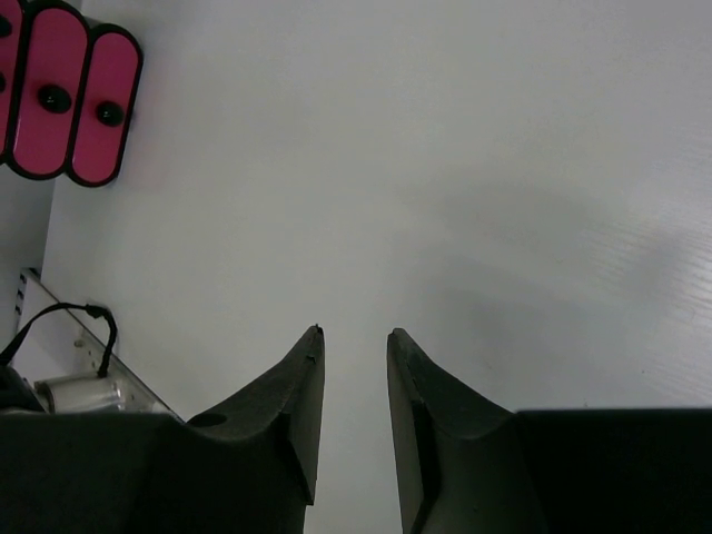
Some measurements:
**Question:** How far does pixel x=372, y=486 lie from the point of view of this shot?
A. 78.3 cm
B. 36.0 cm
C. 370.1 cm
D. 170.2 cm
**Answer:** B

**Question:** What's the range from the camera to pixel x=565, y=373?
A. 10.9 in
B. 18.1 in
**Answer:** A

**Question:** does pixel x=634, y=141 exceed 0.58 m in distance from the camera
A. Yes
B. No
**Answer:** B

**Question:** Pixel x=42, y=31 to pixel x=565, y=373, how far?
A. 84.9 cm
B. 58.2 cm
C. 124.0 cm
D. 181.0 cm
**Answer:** B

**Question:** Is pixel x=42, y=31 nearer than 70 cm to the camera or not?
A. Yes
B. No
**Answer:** A

